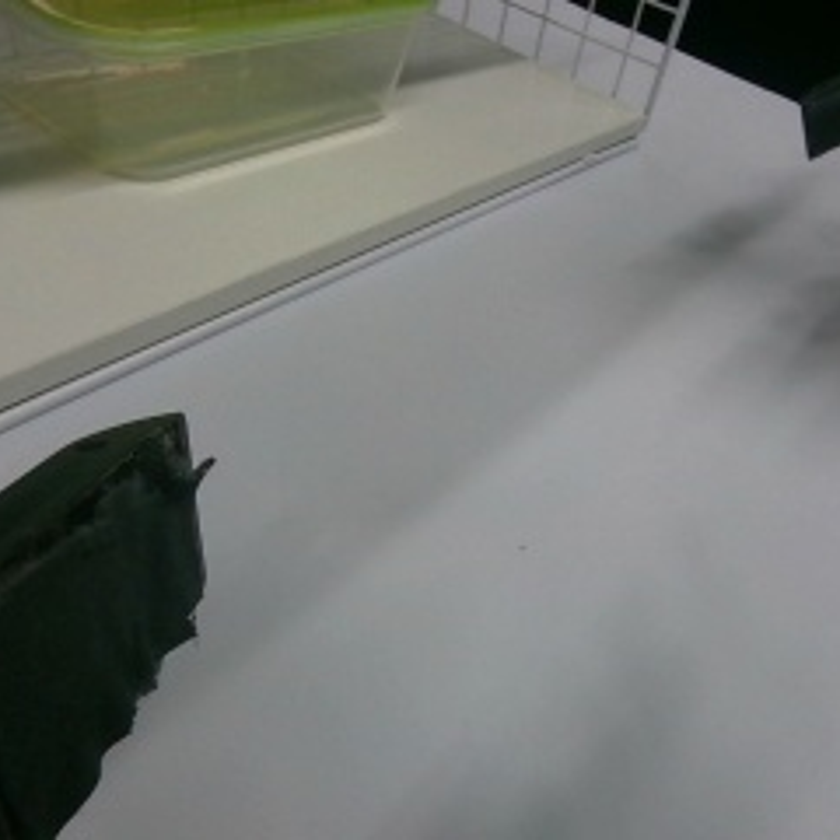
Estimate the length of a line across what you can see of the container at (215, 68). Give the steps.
True size ≈ 13.5 cm
Opposite edges: (1, 91), (390, 91)
Size in pixels = 390 - 1 = 389 px
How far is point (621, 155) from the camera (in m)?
0.384
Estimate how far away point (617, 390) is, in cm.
24.5
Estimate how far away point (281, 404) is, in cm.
20.9
